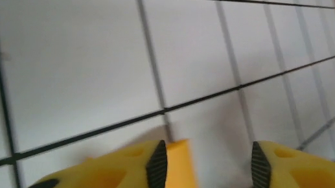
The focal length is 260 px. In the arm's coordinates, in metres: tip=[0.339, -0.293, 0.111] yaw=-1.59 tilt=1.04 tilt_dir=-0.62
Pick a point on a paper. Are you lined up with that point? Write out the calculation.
Paper: pixel (177, 177)
Going straight down, the gripper lands at: (97, 149)
Gap right in the image ≈ 0.060 m
Gap up in the image ≈ -0.021 m
Image right, in the arm's axes = (cos(yaw), sin(yaw)) = (cos(-1.59), sin(-1.59)) = (-0.019, -1.000)
Image up, in the arm's axes = (-sin(yaw), cos(yaw)) = (1.000, -0.019)
Move = gap right * image right + gap up * image up = 0.060 * (-0.019, -1.000) + (-0.021) * (1.000, -0.019) = (-0.022, -0.060) m
Goal = tip + move = (0.339, -0.293) + (-0.022, -0.060) = (0.317, -0.353) m
Distance to move = sqrt((-0.022)^2 + (-0.060)^2) = 0.064 m
Lined up (within 0.02 m)? 0.064 >= 0.02, so no
